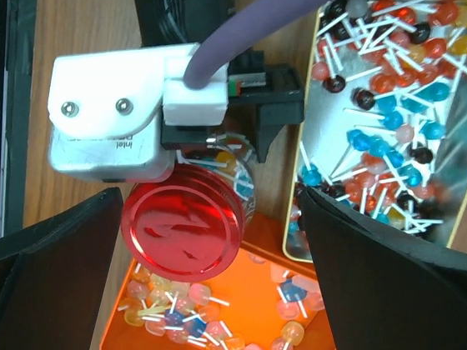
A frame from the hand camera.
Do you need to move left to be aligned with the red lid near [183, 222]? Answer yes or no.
Yes
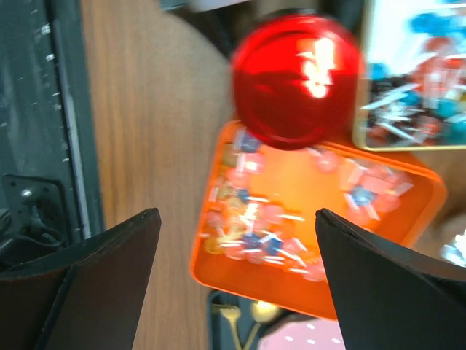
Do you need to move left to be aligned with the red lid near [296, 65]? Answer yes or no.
No
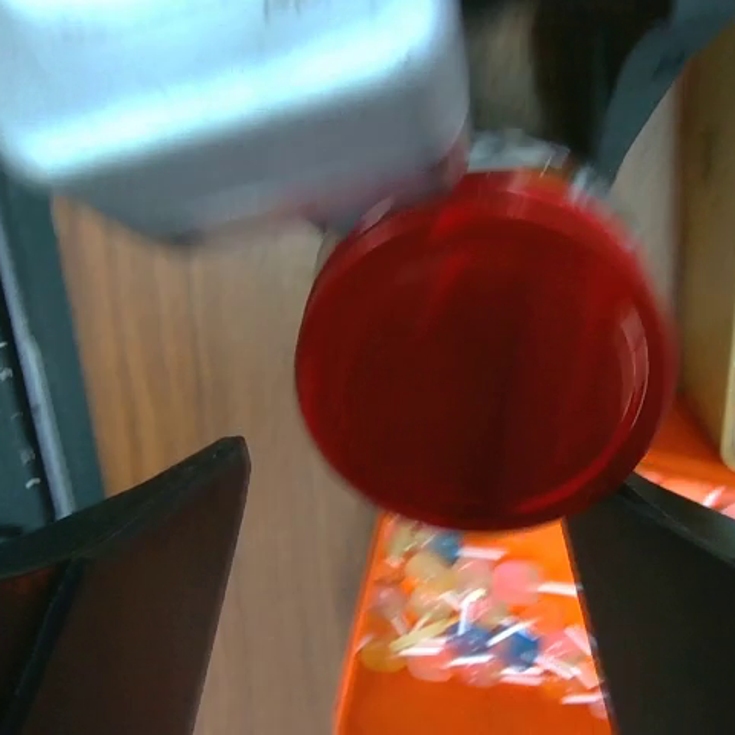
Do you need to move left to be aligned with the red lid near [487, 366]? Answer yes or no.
No
